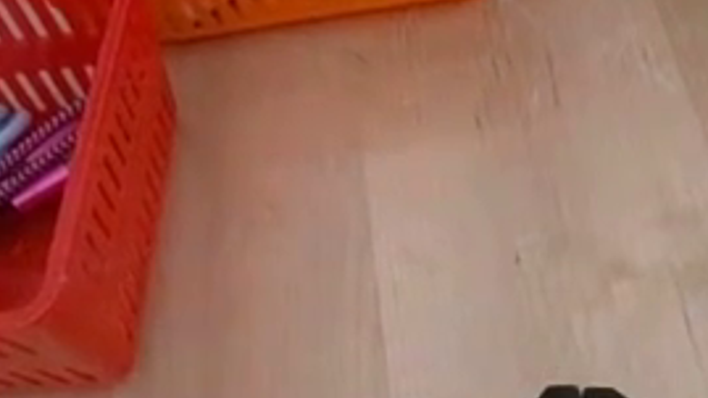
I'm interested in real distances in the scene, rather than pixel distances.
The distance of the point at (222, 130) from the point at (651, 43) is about 13 cm.
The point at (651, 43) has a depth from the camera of 25 cm.
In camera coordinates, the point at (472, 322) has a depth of 21 cm.
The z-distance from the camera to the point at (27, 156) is 26 cm.
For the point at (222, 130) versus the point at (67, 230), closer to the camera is the point at (67, 230).
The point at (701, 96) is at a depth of 23 cm.
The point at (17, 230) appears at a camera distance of 26 cm.
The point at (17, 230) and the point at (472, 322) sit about 14 cm from each other.
